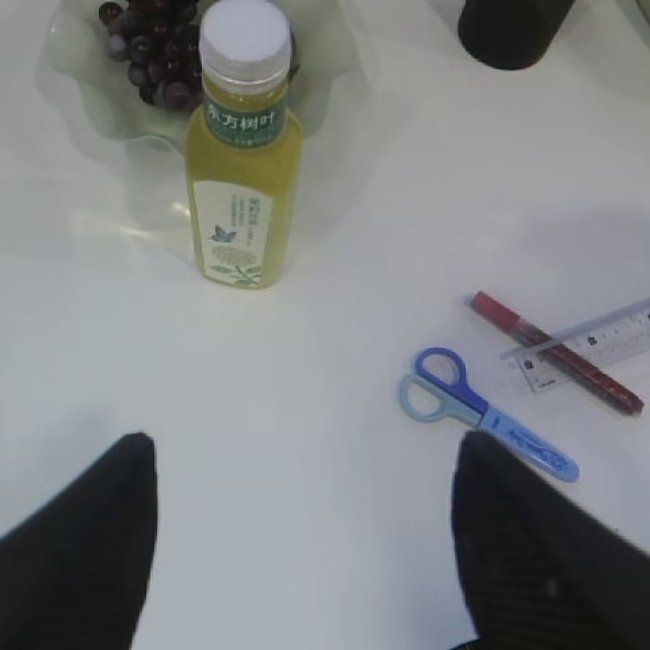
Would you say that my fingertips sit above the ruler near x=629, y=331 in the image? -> No.
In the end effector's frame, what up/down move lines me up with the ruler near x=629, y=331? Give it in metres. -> The up/down move of the end effector in its own frame that lines it up with the ruler near x=629, y=331 is 0.112 metres down.
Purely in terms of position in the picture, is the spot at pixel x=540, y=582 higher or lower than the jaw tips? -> In the picture, the spot at pixel x=540, y=582 appears lower than the jaw tips.
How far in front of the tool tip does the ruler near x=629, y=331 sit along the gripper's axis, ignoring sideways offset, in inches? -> About 12.8 inches along the axis.
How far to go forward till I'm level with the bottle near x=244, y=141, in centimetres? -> Estimated 23.1 centimetres.
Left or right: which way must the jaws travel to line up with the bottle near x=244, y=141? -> Pretty sure it's left.
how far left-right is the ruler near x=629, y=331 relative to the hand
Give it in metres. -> It comes to 0.226 metres right.
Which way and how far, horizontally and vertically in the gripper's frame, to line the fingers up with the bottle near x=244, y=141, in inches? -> Move the gripper 1.1 inches left and 1.2 inches up.
